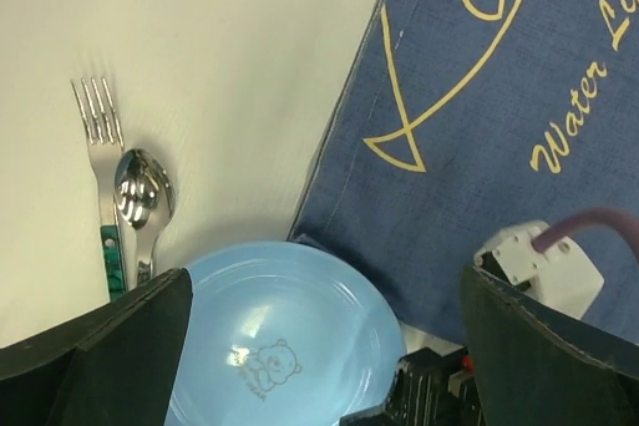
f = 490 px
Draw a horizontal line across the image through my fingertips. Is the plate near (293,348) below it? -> Yes
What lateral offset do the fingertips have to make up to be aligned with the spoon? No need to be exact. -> Left 12 cm
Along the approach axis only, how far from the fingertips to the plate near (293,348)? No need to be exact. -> Roughly 8 cm
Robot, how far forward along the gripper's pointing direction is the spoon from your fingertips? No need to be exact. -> Roughly 14 cm
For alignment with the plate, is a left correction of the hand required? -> Yes
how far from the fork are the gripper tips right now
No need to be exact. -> Roughly 26 cm
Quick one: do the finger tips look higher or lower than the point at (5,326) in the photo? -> Higher
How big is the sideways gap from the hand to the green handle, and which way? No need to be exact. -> Left 15 cm
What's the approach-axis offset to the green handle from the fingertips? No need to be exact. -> Roughly 13 cm
